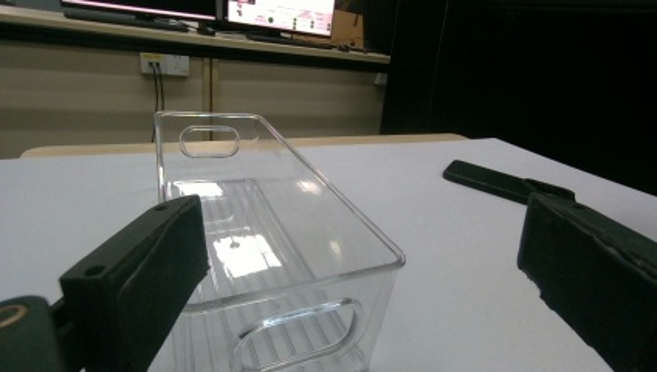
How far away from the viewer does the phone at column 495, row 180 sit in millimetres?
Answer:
457 mm.
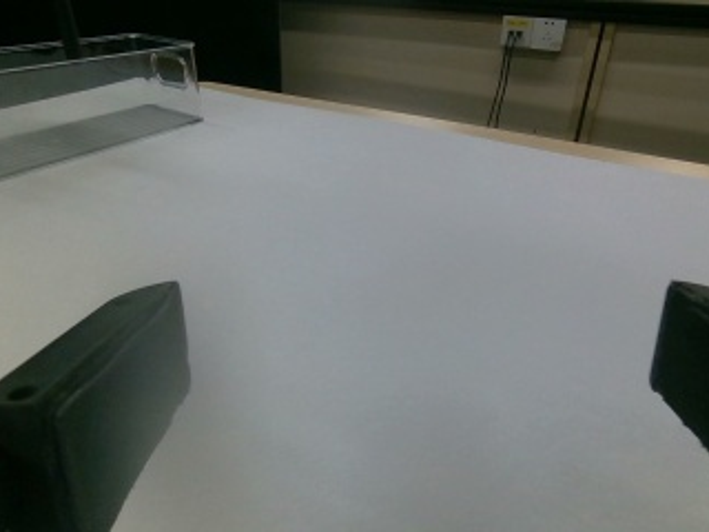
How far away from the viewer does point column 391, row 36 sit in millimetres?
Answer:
1546 mm.
